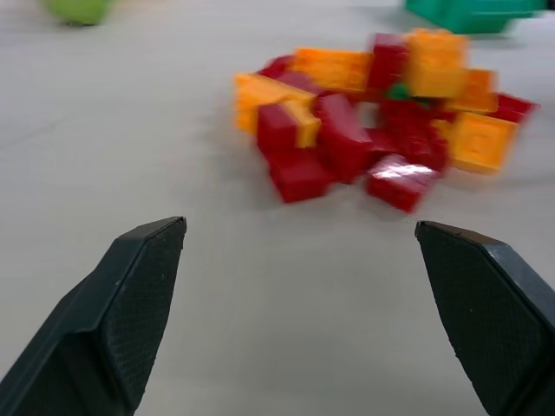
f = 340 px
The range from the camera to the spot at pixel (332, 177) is 202 millimetres.
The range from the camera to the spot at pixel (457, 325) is 78 millimetres.
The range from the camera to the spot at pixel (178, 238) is 97 millimetres.
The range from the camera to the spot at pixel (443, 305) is 86 millimetres.
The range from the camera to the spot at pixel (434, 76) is 237 millimetres.
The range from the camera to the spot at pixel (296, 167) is 204 millimetres.
